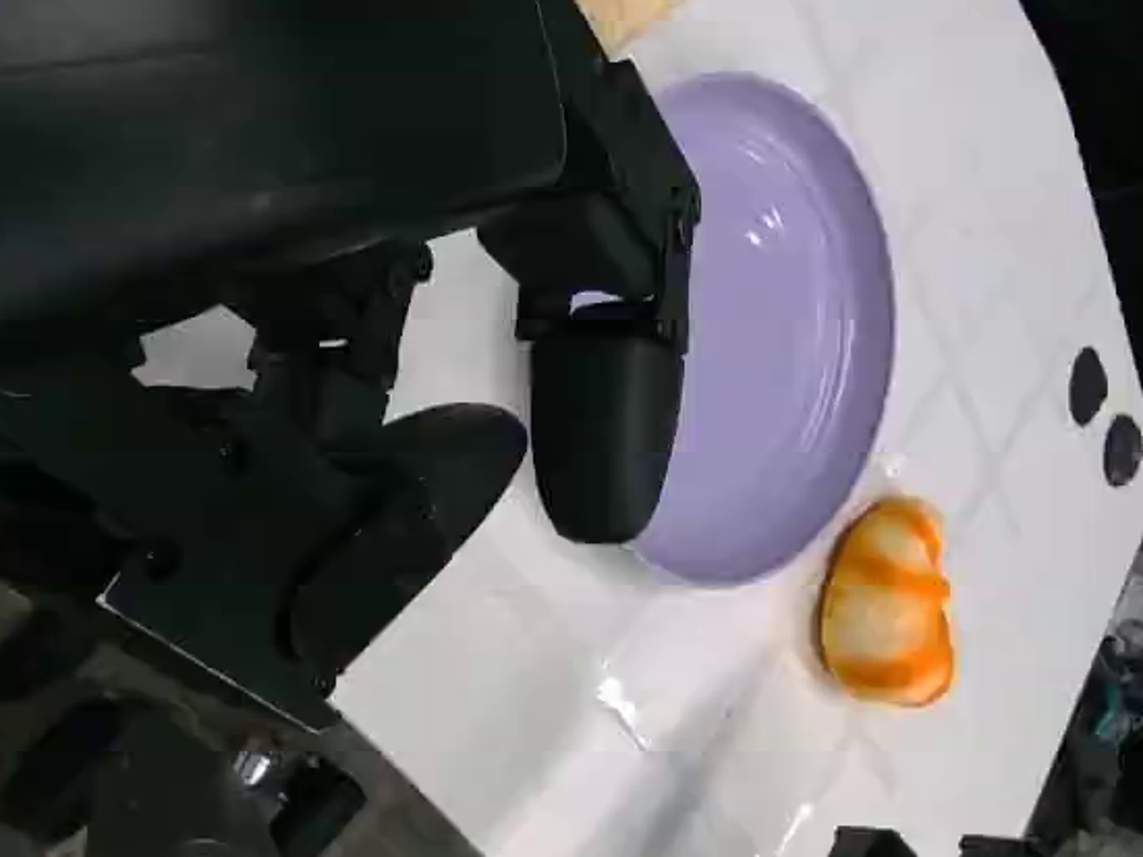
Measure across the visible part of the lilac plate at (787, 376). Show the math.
Real size: about 20.1 cm
Edge pixels: (755, 578), (783, 87)
Size in pixels = sqrt((783 - 755)^2 + (578 - 87)^2) = 492 px
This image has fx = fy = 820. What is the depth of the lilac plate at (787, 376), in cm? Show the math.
Distance = focal length * real size / size in pixels = 820 * 20.1 / 492 = 33.5 cm
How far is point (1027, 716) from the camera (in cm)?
55.0
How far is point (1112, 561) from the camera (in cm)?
62.5
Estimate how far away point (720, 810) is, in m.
0.365
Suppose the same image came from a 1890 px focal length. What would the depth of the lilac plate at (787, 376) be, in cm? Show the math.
Distance = focal length * real size / size in pixels = 1890 * 20.1 / 492 = 77.2 cm
